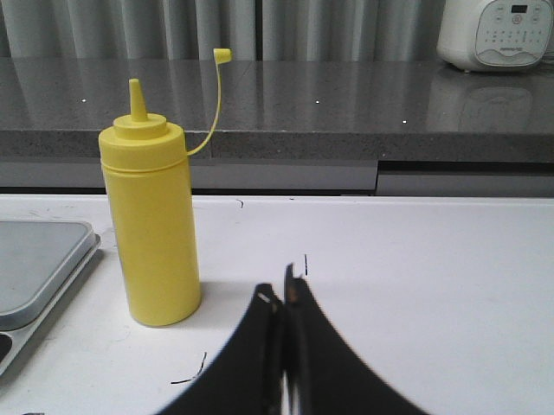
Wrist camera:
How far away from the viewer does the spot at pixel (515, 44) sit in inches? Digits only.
33.6
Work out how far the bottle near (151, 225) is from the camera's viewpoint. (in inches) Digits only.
12.6
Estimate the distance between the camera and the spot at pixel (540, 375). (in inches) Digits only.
12.4
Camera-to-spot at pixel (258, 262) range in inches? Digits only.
17.8
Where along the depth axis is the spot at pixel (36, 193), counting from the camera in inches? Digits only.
24.4
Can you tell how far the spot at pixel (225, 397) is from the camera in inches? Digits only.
2.6
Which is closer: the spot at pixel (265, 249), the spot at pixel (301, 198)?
spot at pixel (265, 249)
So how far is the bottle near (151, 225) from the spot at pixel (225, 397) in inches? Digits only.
10.6
